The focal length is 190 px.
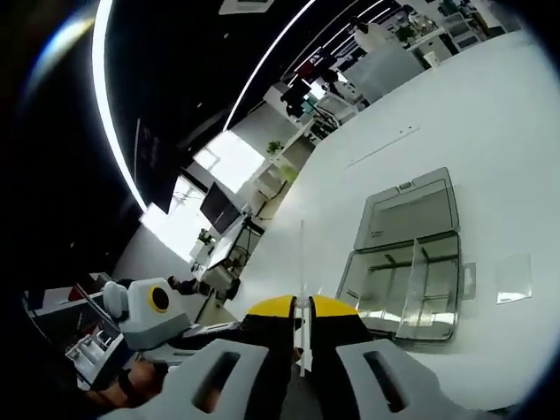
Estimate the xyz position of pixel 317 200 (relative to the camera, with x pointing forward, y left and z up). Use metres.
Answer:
(0.631, -0.127, 0.034)

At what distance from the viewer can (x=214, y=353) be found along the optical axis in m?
0.047

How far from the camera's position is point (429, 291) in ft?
0.504

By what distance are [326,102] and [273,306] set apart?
2489 mm

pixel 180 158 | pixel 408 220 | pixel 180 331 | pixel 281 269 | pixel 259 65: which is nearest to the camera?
pixel 180 331

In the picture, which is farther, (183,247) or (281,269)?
(183,247)

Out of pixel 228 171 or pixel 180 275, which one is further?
pixel 228 171

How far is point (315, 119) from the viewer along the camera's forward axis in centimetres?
389.7

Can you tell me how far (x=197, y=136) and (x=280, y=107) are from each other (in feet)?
9.526

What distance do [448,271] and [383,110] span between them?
796mm

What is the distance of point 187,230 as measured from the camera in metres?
4.094

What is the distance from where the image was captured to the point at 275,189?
4822 millimetres

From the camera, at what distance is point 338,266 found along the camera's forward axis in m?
0.334

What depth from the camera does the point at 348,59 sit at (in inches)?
148.16

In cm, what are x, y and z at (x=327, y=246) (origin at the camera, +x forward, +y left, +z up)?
(40.9, -10.8, -8.2)

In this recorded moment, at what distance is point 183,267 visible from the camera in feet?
12.576

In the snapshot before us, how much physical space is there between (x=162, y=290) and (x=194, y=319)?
15.376 feet

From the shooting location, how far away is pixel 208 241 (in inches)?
106.11

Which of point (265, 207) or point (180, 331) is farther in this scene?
point (265, 207)

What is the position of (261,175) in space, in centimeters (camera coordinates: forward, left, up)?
(480.6, 48.7, 89.7)

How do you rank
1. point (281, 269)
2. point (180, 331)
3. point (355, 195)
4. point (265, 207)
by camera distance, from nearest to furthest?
1. point (180, 331)
2. point (355, 195)
3. point (281, 269)
4. point (265, 207)

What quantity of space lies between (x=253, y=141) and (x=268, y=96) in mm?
1749

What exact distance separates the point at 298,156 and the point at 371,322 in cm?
421.6
